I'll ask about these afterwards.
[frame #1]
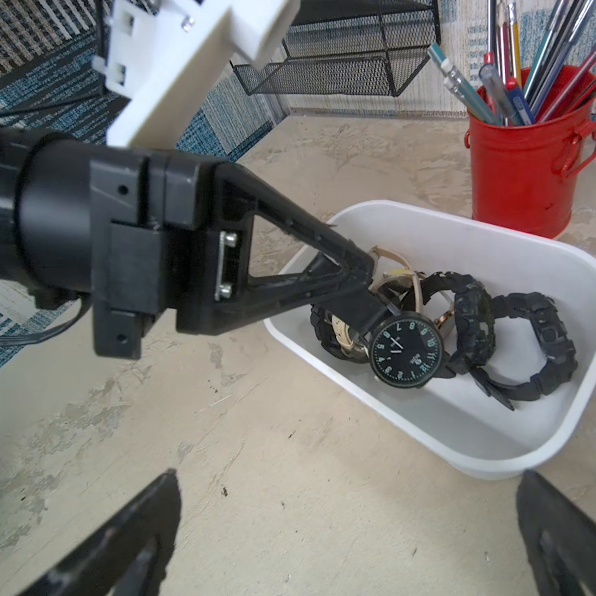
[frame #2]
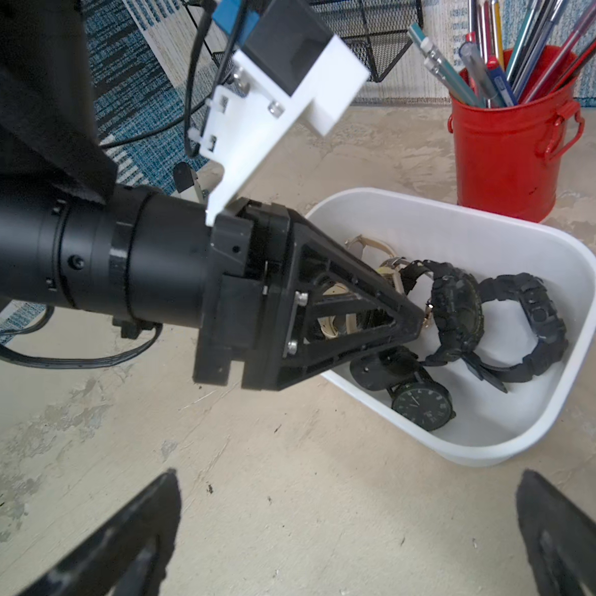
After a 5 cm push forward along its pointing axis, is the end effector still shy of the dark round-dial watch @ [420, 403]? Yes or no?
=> Yes.
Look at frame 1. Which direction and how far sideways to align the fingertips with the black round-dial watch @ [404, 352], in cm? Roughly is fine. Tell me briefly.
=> Roughly 3 cm to the right.
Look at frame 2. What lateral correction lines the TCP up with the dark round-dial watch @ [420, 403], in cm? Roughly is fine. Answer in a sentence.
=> That's 5 cm to the right.
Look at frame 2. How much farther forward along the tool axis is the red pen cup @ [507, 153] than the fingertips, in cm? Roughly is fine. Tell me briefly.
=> 24 cm.
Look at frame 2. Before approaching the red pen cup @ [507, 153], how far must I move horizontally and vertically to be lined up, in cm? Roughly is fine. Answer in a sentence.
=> Go 13 cm to the right and 6 cm up.
